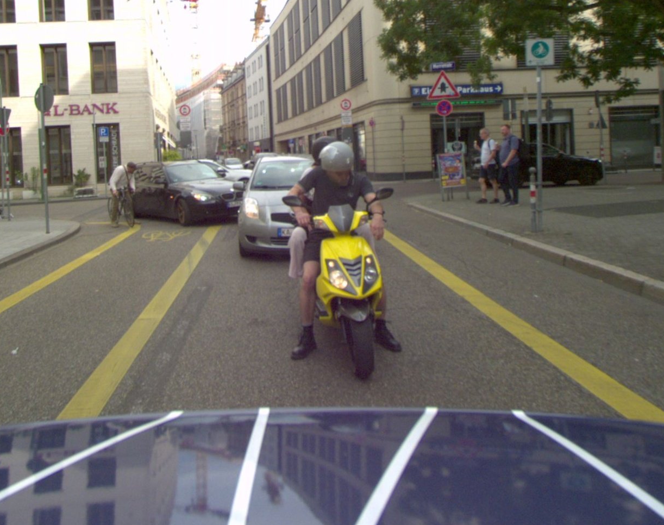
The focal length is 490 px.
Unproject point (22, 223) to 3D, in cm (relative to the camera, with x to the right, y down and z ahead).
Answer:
(-894, -104, 1323)

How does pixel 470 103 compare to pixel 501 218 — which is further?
pixel 470 103

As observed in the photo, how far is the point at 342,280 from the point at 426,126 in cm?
2398

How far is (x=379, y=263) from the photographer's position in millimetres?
3579

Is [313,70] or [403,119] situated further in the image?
[313,70]

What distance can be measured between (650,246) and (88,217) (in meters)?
13.9

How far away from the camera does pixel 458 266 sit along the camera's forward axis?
7.53m

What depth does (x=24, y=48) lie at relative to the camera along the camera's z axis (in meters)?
20.8

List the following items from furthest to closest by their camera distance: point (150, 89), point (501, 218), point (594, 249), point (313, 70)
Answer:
point (313, 70) > point (150, 89) > point (501, 218) > point (594, 249)

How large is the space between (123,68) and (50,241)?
15.8 meters

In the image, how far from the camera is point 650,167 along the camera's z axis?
95.8ft

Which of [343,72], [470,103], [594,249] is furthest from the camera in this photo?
[343,72]

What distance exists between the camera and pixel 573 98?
27.3 m

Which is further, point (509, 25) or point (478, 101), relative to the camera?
point (478, 101)

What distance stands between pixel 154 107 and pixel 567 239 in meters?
21.8

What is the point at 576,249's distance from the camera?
25.3ft

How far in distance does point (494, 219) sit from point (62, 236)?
364 inches

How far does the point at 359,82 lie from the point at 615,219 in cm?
2122

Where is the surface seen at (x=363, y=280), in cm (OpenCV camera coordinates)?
(19, 10, 360)

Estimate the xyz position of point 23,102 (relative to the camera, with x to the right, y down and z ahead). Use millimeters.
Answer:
(-15164, -7600, 21420)

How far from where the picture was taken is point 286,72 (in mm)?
52353

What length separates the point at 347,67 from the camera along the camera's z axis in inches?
1223

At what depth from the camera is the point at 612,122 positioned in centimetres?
2805
